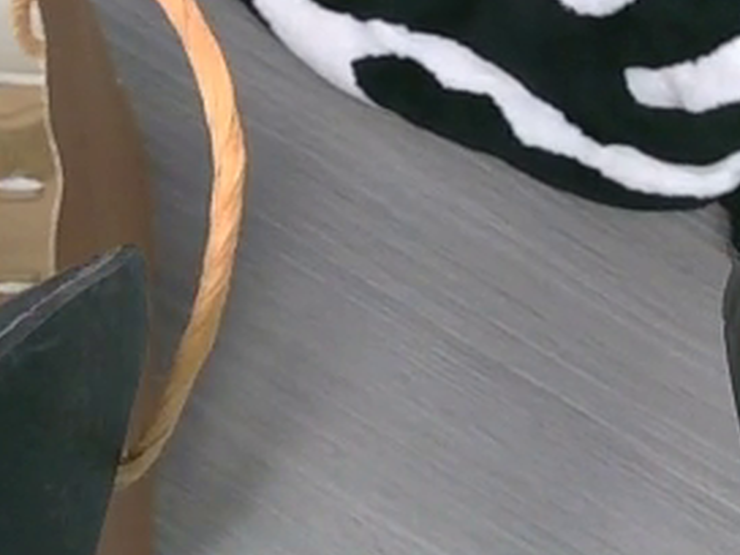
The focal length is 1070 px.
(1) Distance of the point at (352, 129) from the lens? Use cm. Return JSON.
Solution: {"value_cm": 49.8}
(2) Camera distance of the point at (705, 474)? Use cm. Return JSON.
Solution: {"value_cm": 48.2}
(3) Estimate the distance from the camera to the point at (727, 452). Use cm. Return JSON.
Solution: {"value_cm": 48.5}
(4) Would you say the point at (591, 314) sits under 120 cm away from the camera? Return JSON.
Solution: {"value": true}
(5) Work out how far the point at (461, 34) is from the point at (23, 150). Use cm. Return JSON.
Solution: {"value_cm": 19.3}
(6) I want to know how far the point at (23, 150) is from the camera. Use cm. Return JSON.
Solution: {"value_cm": 45.4}
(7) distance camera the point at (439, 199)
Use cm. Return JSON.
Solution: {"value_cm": 49.6}
